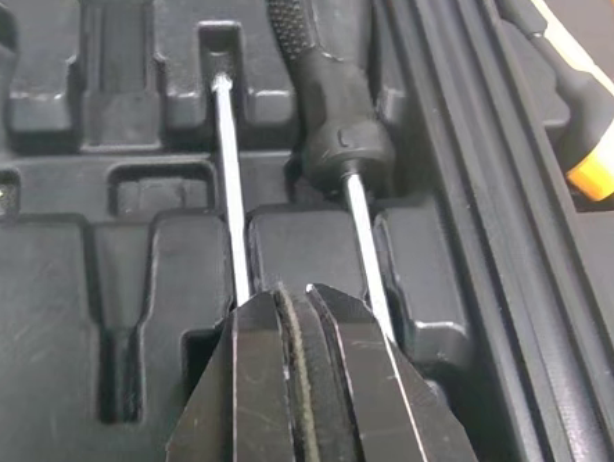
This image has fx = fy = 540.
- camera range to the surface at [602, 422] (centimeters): 9.2
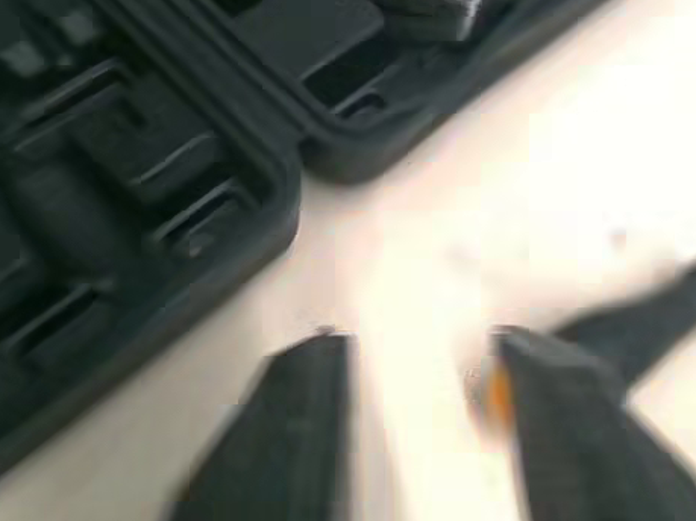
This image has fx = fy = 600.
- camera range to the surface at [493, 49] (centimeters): 18.3
